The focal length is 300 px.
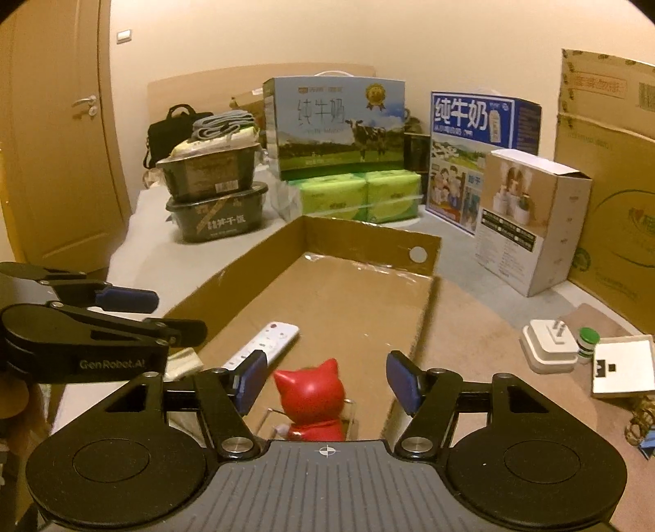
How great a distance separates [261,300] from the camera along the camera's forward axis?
379 mm

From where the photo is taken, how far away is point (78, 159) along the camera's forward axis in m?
1.12

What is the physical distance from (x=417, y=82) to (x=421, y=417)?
169.7 centimetres

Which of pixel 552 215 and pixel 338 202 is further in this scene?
pixel 338 202

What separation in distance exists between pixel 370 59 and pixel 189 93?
1099mm

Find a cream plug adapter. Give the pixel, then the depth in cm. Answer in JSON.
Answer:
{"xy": [184, 362], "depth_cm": 24.1}

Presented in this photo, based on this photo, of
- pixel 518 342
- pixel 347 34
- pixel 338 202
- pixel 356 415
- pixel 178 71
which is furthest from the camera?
pixel 347 34

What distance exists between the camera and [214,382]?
0.284ft

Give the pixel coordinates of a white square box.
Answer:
(622,366)

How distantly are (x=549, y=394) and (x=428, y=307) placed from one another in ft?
0.60

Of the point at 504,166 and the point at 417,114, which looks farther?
the point at 417,114

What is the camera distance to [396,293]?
385 mm

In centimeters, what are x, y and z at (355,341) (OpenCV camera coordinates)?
(3.0, 6.1, 31.6)

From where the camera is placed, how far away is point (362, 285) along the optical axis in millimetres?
405

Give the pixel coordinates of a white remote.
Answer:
(262, 344)

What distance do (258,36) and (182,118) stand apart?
0.64 metres

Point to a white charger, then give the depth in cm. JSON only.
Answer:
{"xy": [549, 346], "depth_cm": 25.1}

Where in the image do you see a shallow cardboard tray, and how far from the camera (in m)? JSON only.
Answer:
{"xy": [242, 266], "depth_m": 0.349}

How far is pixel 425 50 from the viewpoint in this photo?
1.16 m

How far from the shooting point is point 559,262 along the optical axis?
36.2 centimetres

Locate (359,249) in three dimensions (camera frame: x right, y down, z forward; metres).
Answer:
(0.047, -0.049, 0.446)

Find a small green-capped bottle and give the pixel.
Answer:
(588,344)

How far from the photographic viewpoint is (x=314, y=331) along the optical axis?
0.33m
